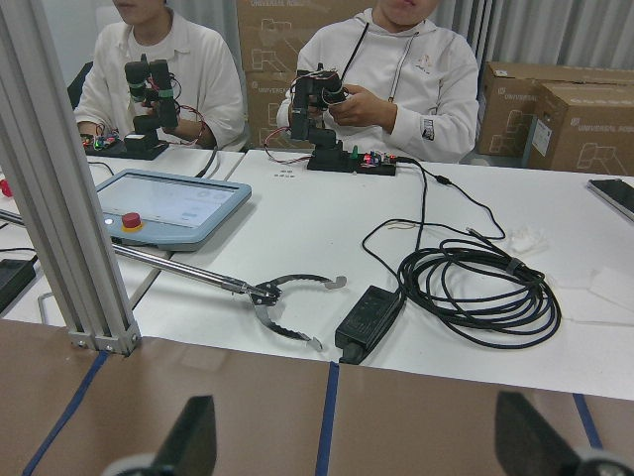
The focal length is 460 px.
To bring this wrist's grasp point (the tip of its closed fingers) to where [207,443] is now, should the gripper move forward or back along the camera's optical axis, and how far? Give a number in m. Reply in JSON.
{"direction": "back", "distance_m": 0.024}

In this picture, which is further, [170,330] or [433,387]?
[170,330]

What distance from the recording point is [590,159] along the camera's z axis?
2354 mm

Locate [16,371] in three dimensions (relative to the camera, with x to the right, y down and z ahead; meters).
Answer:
(-0.308, 0.135, 0.465)

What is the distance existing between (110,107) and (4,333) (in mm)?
1166

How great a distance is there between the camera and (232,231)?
2.694 feet

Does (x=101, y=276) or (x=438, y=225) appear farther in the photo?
(x=438, y=225)

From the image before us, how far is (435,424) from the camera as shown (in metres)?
0.419

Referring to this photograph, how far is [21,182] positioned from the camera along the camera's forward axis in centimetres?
37.7

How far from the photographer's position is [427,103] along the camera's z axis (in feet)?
4.170

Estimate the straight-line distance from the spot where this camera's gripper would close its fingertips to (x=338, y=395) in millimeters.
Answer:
300

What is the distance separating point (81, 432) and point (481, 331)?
48.0 cm

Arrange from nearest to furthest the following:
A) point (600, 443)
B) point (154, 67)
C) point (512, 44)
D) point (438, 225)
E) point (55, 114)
point (55, 114) → point (600, 443) → point (438, 225) → point (154, 67) → point (512, 44)

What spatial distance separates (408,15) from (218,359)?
3.492ft

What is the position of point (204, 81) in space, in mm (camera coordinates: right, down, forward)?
(-345, -470, 1387)

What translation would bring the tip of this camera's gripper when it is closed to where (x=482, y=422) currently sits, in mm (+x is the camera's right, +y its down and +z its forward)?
(138, 111, 261)

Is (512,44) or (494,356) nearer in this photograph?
(494,356)

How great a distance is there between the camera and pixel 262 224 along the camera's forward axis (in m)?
0.841

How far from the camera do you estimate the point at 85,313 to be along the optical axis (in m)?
0.454

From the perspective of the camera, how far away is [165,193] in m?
0.873

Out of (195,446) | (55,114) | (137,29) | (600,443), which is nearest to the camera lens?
(195,446)

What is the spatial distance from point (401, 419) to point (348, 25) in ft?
3.871

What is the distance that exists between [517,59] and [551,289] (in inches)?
105.80

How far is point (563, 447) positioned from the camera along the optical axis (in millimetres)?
111

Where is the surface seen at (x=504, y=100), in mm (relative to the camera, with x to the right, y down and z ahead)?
(1075, -795, 2667)

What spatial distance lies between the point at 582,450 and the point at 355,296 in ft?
1.140

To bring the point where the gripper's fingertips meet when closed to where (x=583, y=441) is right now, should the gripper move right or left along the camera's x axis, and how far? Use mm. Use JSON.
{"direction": "right", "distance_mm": 222}
